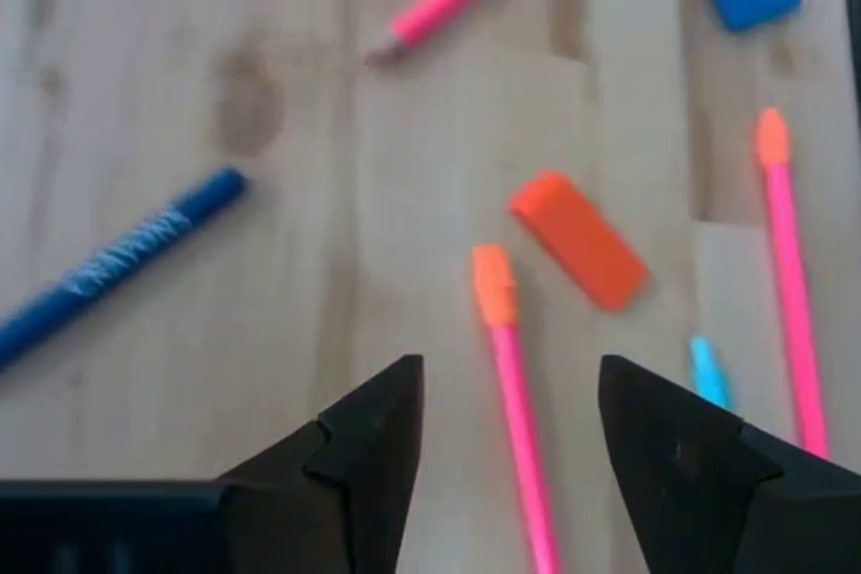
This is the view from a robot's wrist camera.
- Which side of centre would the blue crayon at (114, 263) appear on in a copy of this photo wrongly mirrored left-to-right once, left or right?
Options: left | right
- right
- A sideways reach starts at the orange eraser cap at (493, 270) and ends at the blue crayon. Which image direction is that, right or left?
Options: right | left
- left
